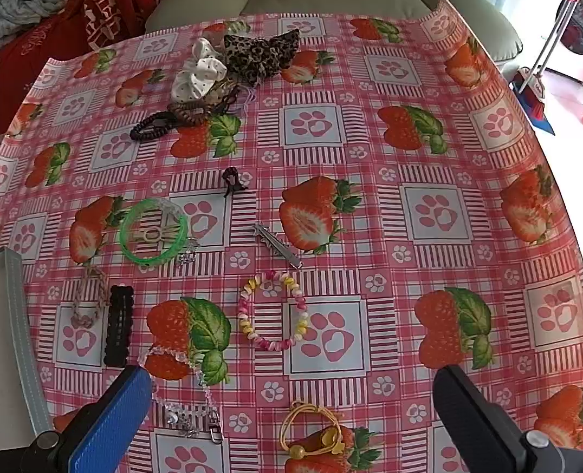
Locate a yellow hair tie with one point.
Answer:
(312, 433)

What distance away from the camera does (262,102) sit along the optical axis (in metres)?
0.408

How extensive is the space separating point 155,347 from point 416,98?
0.435 m

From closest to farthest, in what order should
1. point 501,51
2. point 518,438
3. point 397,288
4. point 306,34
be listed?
1. point 518,438
2. point 397,288
3. point 306,34
4. point 501,51

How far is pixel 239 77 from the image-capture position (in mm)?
424

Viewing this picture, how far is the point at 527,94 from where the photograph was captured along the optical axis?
42.02 inches

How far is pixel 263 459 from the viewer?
239mm

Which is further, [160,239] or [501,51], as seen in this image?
[501,51]

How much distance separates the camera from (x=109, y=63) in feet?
1.603

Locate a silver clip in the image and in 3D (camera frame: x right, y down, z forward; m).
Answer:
[276,245], at (-0.015, 0.008, 0.314)

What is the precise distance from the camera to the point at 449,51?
0.435 metres

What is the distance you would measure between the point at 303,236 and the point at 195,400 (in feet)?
0.608

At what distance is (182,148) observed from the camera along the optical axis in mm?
381

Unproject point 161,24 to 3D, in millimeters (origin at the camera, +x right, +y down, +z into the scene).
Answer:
(-320, -542, 666)

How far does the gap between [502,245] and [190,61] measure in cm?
46.2

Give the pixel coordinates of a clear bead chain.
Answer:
(186, 392)

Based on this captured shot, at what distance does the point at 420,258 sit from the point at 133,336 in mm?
293

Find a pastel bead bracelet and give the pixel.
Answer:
[273,311]

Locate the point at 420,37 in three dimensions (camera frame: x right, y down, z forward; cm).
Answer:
(22.1, -35.5, 47.5)

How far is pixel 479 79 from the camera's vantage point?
38.6cm

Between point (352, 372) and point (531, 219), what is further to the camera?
point (531, 219)
